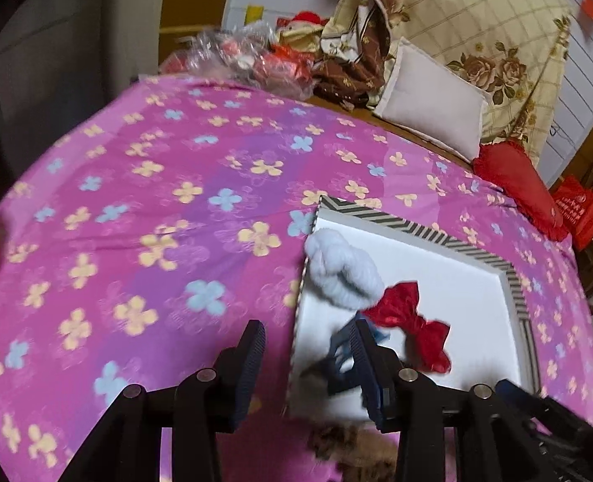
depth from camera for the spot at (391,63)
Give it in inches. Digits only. 28
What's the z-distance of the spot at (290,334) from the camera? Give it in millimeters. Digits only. 216
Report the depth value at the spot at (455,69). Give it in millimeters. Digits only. 672
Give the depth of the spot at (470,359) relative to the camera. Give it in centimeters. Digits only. 22
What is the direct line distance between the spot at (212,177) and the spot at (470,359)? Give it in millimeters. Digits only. 398
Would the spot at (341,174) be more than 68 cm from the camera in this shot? No.
